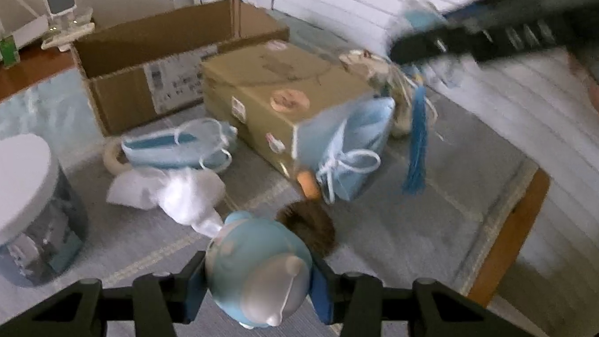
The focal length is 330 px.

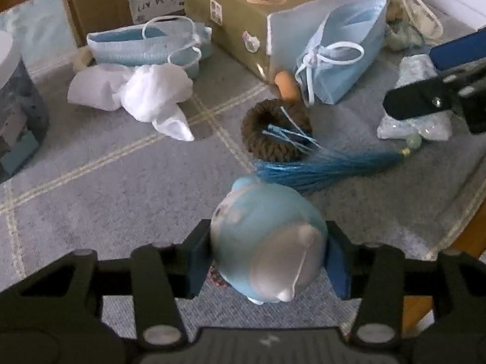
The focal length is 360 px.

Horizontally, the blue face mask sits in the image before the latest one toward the left.
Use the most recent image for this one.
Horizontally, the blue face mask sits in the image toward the right.
